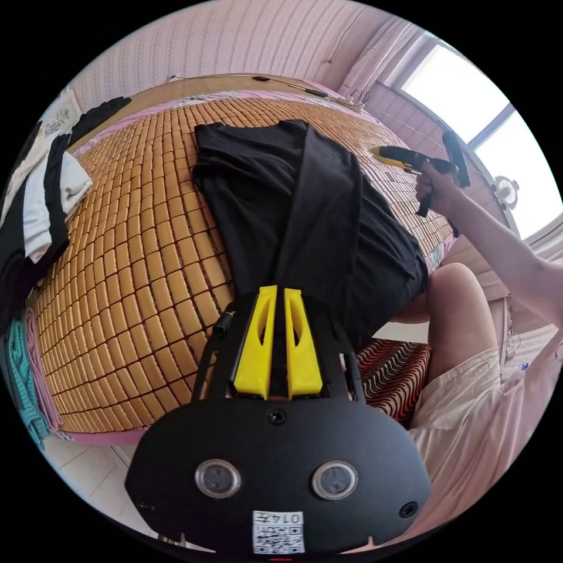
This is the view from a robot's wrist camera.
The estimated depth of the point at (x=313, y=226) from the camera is 28.4 cm.
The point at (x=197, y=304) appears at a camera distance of 21.3 cm.
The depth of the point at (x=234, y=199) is 25.4 cm.
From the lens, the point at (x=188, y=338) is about 19.8 cm away.
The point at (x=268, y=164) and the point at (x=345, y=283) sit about 27.0 cm from each other.
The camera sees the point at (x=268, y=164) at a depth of 26.8 cm.
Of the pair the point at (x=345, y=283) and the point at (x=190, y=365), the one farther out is the point at (x=345, y=283).
